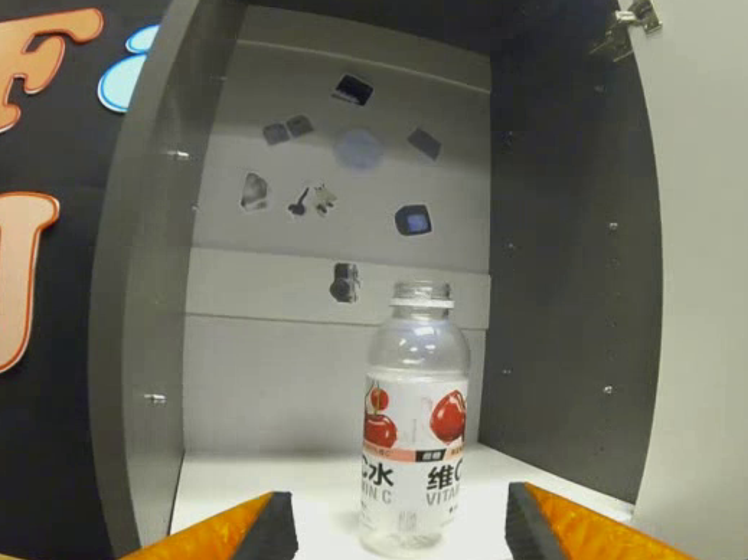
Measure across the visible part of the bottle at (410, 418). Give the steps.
Real span ≈ 6.1 cm
Edges: (363, 416), (466, 422)
Span in pixels = √((466 − 363)² + (422 − 416)²) = 103 px
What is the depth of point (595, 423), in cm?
36.5
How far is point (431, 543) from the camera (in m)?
0.253
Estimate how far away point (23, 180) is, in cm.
50.5
